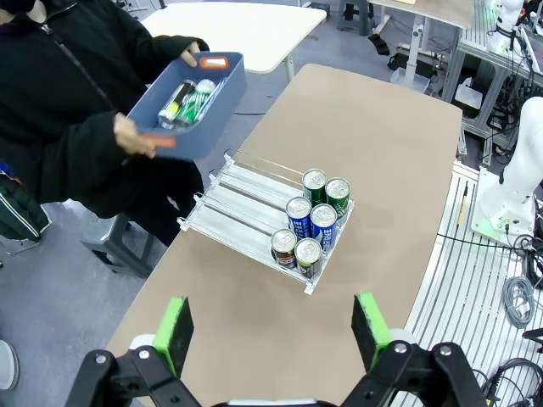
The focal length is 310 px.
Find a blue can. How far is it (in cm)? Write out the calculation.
Position in the image: (299, 207)
Edge pixels: (288, 217), (310, 217)
Apparent size = 310 - 288 = 22 px
Real size ≈ 4.2 cm
Depth = focal length · real size / apparent size = 310 · 4.2 / 22 = 59.2 cm
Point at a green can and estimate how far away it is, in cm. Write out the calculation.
Position in the image: (338, 188)
Edge pixels: (327, 198), (349, 198)
Apparent size = 349 - 327 = 22 px
Real size ≈ 4.6 cm
Depth = focal length · real size / apparent size = 310 · 4.6 / 22 = 64.8 cm
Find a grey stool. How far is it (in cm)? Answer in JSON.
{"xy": [345, 21], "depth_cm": 269.6}
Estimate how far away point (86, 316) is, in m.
1.594
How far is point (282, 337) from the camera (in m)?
0.615
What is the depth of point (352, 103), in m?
0.918
